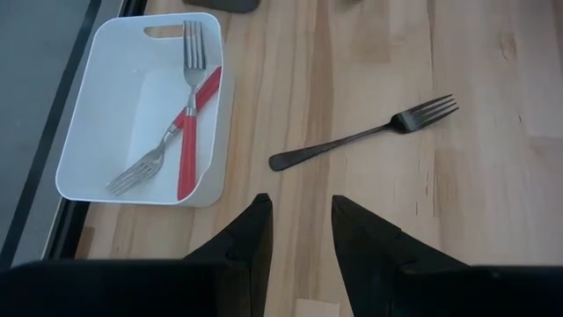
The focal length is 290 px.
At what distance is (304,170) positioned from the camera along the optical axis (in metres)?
0.31

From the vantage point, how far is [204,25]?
0.30 meters

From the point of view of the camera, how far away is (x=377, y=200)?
293 mm

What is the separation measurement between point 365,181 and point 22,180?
5.269 ft

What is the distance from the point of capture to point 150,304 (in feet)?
0.12

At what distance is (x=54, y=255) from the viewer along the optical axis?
29.8cm

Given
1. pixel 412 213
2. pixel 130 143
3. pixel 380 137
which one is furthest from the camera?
pixel 130 143

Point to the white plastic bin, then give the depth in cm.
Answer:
(105, 105), 30.9 cm

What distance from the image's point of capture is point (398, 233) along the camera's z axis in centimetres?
7.5

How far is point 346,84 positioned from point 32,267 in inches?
13.16

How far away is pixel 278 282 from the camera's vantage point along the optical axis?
0.28 m

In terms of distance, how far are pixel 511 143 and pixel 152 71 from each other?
422mm

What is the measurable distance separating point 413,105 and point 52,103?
66.17 inches

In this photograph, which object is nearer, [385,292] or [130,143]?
[385,292]

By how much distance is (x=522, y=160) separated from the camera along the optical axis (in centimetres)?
28.7

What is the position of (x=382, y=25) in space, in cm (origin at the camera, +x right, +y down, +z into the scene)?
(12.3, -17.0, 35.1)

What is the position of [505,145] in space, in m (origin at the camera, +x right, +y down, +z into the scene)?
(0.231, -0.017, 0.293)

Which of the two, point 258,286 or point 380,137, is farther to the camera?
point 380,137
